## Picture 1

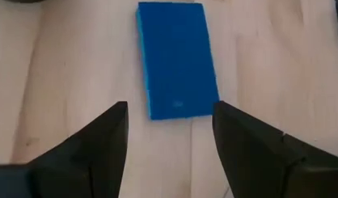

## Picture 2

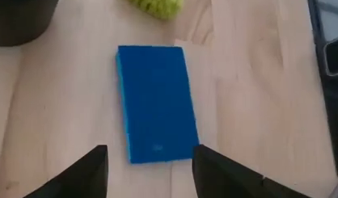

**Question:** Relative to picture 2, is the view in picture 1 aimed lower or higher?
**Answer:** lower

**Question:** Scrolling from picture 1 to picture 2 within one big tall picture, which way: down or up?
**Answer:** up

